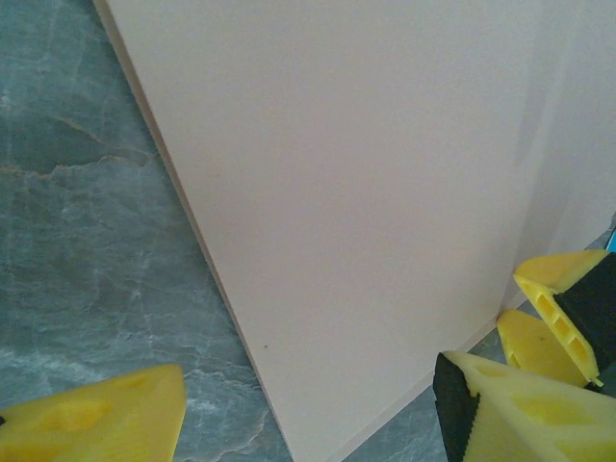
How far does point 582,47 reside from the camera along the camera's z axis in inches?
9.23

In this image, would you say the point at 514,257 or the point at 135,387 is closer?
the point at 135,387

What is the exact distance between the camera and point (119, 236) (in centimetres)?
11.9

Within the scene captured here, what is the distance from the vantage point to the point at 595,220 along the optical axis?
0.952ft

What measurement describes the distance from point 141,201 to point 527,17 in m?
0.22

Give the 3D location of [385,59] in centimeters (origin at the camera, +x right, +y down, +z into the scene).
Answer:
(3.4, -7.2, 15.8)

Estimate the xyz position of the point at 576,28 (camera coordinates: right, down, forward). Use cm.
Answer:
(16.5, -12.3, 22.6)

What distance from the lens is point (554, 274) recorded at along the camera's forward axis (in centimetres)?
17.8

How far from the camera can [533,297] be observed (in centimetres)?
18.9

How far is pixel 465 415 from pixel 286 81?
0.12 metres

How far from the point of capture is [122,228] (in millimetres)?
118

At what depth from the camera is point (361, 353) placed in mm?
184

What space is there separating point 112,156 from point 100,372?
0.07 metres

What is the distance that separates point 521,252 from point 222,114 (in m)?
0.21

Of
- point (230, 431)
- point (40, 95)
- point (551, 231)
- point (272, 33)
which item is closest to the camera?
point (40, 95)

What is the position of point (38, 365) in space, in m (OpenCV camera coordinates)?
(-0.080, 0.040, 0.114)

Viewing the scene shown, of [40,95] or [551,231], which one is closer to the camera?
[40,95]

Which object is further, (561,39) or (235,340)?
(561,39)

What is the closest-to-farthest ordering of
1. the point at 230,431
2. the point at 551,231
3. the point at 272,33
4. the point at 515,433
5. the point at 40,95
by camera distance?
1. the point at 515,433
2. the point at 40,95
3. the point at 272,33
4. the point at 230,431
5. the point at 551,231

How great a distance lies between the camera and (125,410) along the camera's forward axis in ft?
0.23

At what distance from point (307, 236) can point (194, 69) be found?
73 mm

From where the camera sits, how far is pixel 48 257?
109 mm

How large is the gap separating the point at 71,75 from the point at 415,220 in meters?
0.15
